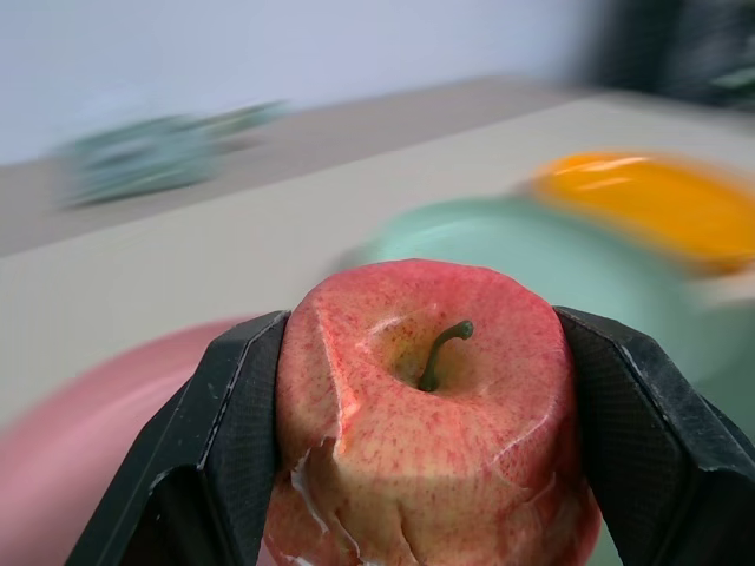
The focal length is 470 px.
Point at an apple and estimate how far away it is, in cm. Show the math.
Location: (426, 406)
Endpoints: (276, 412), (575, 412)
Span in the image = 575 - 276 = 299 px
Real span: about 4.9 cm
Depth = focal length * real span / span in the image = 470 * 4.9 / 299 = 7.7 cm
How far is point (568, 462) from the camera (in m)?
0.076
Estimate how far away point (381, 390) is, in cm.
7.6
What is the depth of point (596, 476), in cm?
7.5
